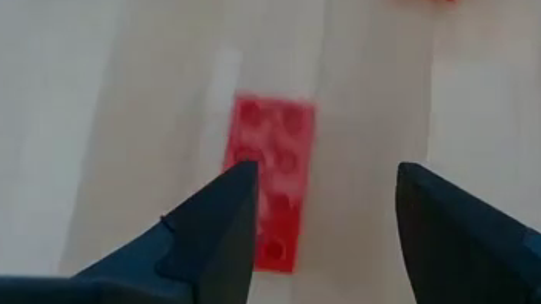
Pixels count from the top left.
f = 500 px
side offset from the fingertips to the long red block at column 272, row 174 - left: 1.2 centimetres
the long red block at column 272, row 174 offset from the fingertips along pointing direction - 6.7 centimetres
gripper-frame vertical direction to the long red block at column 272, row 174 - down
